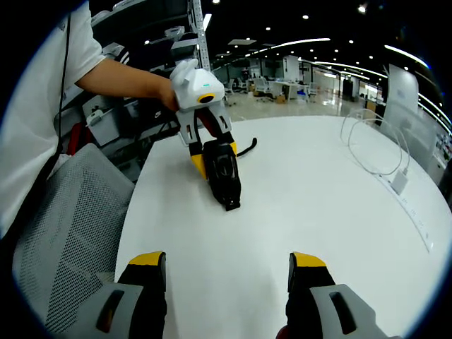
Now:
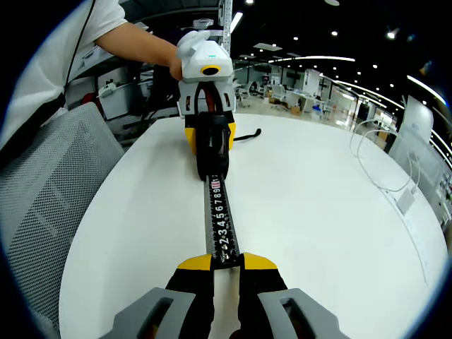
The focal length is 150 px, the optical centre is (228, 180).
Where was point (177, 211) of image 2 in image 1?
[205, 234]
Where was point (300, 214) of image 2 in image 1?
[305, 215]
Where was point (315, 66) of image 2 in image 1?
[292, 52]
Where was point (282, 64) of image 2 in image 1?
[259, 56]
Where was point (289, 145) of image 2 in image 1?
[285, 148]
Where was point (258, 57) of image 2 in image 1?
[234, 53]
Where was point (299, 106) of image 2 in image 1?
[284, 94]
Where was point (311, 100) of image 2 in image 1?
[295, 86]
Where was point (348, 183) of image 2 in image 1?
[344, 175]
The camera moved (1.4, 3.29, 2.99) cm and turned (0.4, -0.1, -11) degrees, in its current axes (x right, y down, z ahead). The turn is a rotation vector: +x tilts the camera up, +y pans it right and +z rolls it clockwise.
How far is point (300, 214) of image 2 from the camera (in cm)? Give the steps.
Match in image 1: (305, 215)
Lens distortion: too large to triangulate
Depth ~ 16.9 cm
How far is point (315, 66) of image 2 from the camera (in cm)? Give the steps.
Match in image 1: (292, 52)
Lens distortion: too large to triangulate
Depth ~ 361.3 cm
